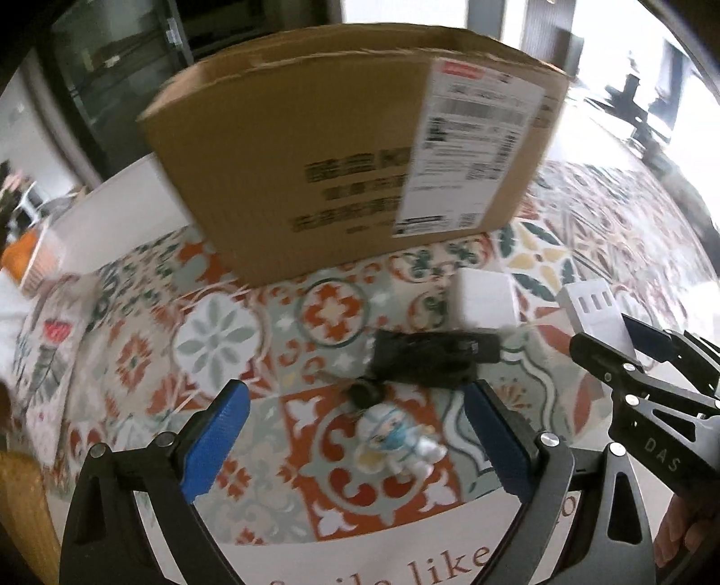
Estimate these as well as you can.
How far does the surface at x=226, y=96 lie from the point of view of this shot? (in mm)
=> Along the camera's viewing axis, the surface at x=226, y=96 is 77 millimeters out.
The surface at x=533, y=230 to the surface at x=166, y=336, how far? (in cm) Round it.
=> The 3D distance between the surface at x=533, y=230 and the surface at x=166, y=336 comes to 35 centimeters.
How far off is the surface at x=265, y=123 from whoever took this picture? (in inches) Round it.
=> Relative to the camera, the surface at x=265, y=123 sits at a depth of 4 inches.
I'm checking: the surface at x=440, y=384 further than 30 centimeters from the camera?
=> No
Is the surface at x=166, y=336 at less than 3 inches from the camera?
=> No
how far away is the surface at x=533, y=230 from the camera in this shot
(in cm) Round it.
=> The camera is separated from the surface at x=533, y=230 by 22 centimeters.
